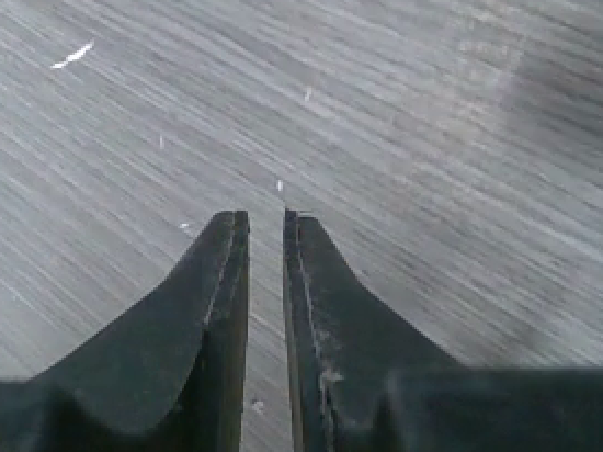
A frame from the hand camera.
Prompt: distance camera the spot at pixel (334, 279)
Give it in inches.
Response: 4.3

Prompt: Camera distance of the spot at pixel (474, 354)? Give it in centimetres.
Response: 19.2

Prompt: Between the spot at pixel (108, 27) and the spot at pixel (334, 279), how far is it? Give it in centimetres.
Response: 15.1

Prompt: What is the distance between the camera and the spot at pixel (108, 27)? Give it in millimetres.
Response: 234

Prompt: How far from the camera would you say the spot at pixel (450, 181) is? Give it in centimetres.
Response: 17.9

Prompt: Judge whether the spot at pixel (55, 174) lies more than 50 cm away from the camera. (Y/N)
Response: N

